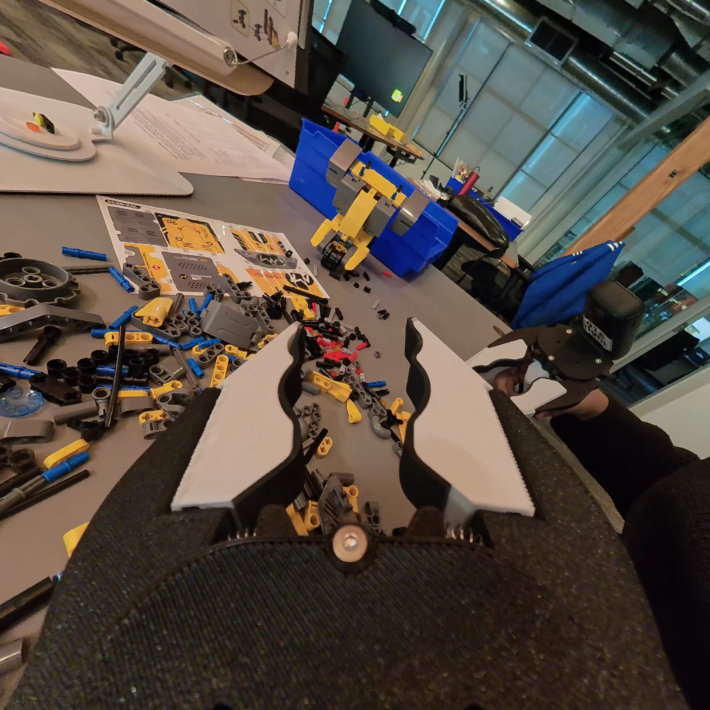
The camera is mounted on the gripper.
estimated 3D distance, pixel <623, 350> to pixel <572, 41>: 620.2 cm
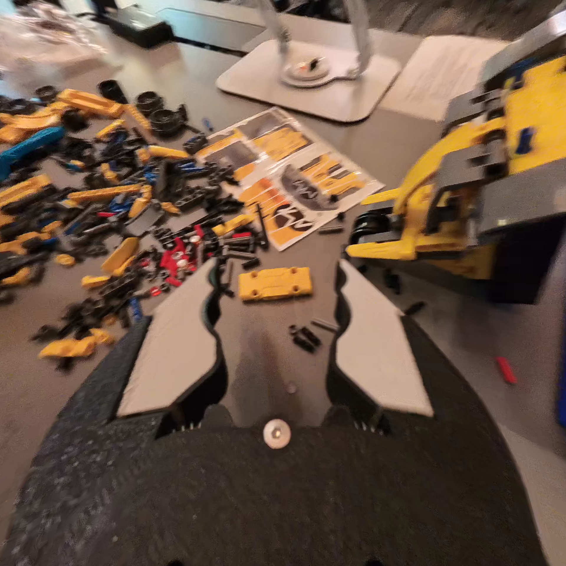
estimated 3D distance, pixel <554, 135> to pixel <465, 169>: 2.7 cm
